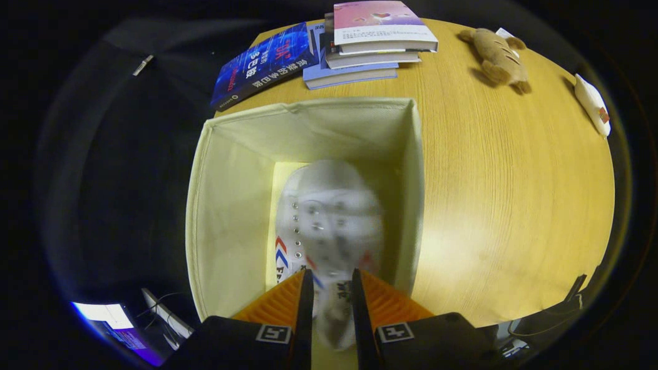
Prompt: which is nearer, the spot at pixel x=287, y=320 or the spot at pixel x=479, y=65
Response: spot at pixel x=287, y=320

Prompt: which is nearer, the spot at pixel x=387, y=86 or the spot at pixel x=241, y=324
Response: spot at pixel x=241, y=324

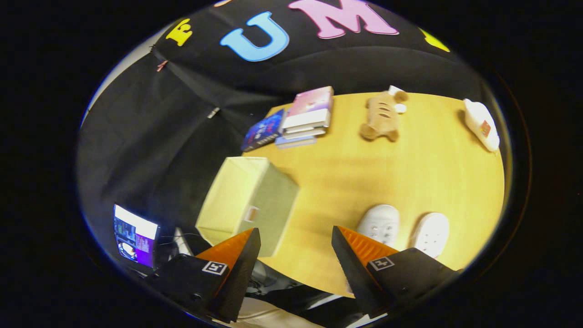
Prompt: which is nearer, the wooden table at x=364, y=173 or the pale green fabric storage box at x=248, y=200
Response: pale green fabric storage box

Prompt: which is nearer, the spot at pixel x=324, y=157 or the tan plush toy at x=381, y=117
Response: tan plush toy at x=381, y=117

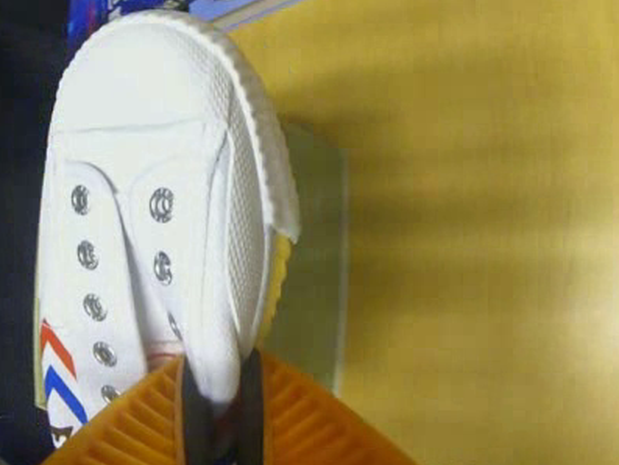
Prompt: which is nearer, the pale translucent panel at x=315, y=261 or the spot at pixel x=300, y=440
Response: spot at pixel x=300, y=440

